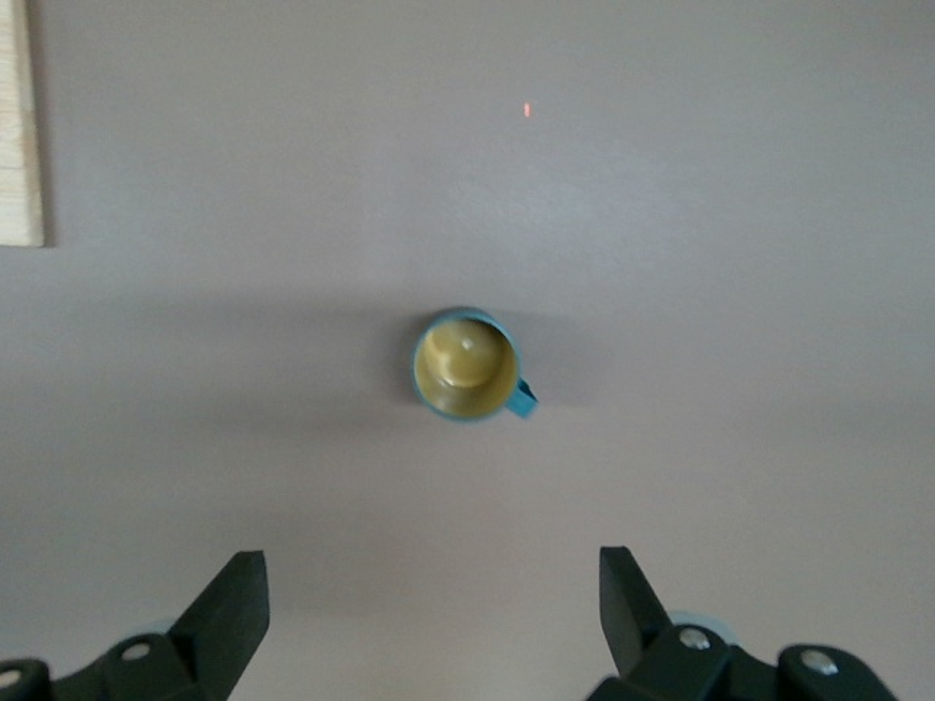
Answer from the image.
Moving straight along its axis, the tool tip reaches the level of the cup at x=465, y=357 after 13.8 inches.
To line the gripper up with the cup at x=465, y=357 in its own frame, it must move 0.6 inches up.
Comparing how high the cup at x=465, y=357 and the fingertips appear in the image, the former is higher.
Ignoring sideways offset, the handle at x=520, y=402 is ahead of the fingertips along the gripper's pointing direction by 13.2 inches.
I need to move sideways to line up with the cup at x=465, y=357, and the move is 0.3 inches to the right.
